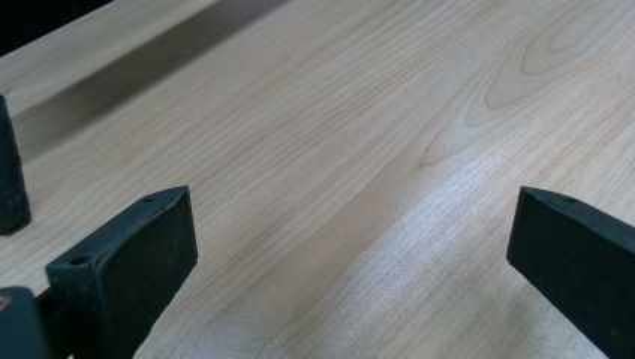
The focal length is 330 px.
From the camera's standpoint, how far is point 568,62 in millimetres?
248

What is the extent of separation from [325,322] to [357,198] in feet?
0.27

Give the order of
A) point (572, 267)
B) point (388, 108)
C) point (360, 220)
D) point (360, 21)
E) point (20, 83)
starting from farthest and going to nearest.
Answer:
point (20, 83)
point (360, 21)
point (388, 108)
point (360, 220)
point (572, 267)

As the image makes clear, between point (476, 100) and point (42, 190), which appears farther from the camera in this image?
point (42, 190)

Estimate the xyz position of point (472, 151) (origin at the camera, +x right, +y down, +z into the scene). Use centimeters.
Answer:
(10.5, -1.9, 22.0)

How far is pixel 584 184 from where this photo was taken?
0.617 ft

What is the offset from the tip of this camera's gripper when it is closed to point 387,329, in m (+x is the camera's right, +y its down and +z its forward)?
(0.026, 0.070, 0.053)

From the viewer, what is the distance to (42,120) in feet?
1.21

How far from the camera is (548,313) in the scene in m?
0.15

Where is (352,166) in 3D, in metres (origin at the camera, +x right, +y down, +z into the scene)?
(0.025, -0.010, 0.236)

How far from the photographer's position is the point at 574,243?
0.08 meters

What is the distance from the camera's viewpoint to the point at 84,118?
1.164ft

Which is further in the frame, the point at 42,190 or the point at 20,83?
the point at 20,83

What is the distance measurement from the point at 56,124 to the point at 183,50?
0.17 metres

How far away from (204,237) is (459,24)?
298 millimetres

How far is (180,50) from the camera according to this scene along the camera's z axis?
1.339 feet

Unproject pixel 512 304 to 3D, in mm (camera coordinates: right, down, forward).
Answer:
(97, 62, 160)

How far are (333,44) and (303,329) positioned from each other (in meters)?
0.28

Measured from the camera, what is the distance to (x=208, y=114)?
314mm

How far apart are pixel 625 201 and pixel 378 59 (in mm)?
212

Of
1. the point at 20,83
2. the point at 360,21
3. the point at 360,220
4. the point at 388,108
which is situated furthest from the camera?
the point at 20,83

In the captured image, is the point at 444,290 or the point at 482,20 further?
the point at 482,20

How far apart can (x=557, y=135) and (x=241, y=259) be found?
222 mm

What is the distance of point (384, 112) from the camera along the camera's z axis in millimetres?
261

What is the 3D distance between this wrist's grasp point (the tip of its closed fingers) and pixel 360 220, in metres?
0.10

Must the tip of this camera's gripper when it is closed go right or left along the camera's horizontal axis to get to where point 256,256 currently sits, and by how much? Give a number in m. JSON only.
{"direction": "left", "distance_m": 0.049}

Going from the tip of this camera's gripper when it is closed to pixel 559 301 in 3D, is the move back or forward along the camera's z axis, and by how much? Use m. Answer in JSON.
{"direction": "back", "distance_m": 0.031}
